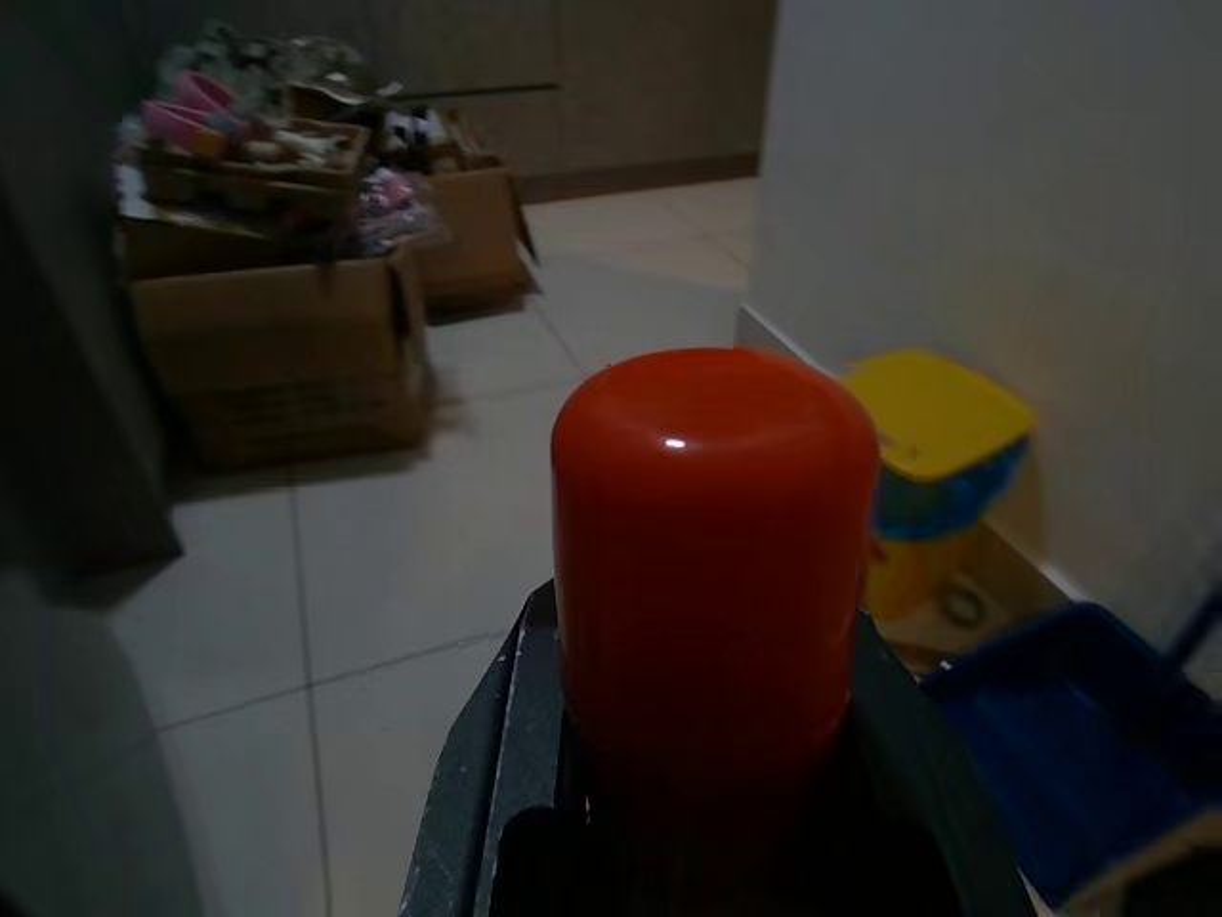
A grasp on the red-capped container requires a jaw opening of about 1.0 inches.
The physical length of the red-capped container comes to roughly 1.6 inches.
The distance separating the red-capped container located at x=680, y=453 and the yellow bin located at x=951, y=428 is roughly 36.3 inches.
